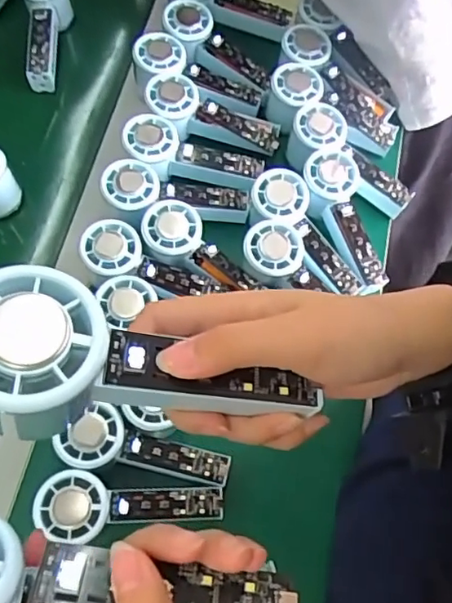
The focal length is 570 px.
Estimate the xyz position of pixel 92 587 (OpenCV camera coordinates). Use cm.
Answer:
(-4.7, 10.1, 20.4)

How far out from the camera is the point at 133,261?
1.787 ft

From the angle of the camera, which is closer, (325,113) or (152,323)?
(152,323)

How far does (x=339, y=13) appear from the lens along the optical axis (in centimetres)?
62.5

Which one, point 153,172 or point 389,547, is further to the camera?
point 153,172

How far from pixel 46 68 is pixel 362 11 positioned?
356 millimetres

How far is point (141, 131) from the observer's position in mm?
588

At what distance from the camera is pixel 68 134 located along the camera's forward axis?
67.5cm

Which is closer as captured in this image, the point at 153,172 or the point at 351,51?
the point at 153,172

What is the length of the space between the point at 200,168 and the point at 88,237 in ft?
0.475

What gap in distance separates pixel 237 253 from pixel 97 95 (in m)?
0.277

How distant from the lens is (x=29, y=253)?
69.9 cm

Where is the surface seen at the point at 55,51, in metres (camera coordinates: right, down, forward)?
(-0.200, -0.295, 0.681)

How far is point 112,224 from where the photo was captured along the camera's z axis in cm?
55.0

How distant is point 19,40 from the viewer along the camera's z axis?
700 mm

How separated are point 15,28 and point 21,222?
9.71 inches

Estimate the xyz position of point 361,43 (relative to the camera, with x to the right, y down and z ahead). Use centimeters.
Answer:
(15.1, -28.9, 64.2)

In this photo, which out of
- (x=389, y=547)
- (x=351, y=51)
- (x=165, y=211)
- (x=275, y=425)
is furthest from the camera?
(x=351, y=51)

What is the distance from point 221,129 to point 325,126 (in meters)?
0.113

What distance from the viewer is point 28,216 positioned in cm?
66.8

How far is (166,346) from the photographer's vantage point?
0.804 feet

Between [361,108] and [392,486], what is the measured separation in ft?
1.429

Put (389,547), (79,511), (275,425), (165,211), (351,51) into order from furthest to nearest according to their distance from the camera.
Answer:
(351,51) → (165,211) → (79,511) → (389,547) → (275,425)
